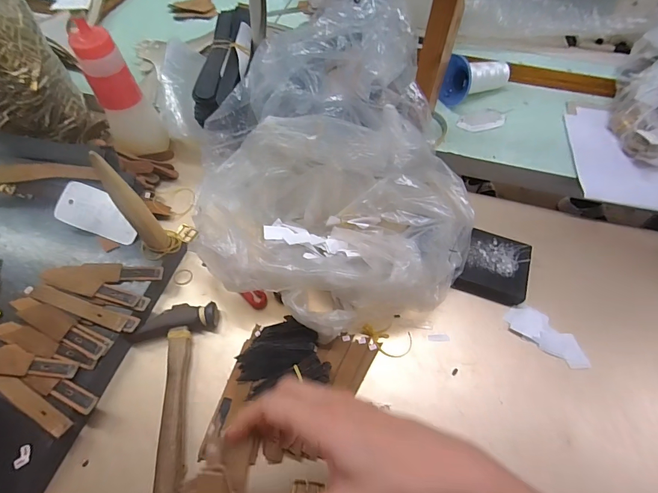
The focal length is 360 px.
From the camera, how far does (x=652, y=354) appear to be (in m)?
0.400

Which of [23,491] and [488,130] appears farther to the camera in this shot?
[488,130]

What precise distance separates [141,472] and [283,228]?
11.39 inches

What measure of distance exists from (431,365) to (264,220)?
26.1cm

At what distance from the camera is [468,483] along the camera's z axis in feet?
0.658

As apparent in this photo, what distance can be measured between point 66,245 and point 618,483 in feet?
2.104

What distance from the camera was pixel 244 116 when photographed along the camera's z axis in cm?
44.4

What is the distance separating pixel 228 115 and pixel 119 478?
397 millimetres

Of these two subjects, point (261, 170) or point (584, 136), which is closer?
point (261, 170)

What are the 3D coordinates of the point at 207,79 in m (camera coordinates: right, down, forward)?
(-0.157, -0.217, 0.470)

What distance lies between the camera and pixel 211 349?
0.404m

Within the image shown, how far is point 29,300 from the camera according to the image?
39.6 cm

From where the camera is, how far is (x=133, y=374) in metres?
0.388

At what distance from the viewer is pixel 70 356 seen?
37.2 cm

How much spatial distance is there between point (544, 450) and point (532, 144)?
40.4 cm

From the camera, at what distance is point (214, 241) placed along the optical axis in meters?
0.366

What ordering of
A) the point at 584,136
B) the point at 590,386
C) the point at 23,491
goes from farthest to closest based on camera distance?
the point at 584,136
the point at 590,386
the point at 23,491

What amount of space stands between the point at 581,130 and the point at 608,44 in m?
0.217

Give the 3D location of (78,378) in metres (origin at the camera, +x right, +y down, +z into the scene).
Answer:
(-0.251, 0.132, 0.363)

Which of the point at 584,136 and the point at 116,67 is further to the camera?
the point at 584,136

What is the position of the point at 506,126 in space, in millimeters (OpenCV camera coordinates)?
(270, -183, 551)

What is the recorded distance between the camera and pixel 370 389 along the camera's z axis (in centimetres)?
38.1

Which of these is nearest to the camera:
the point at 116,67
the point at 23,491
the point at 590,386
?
the point at 23,491
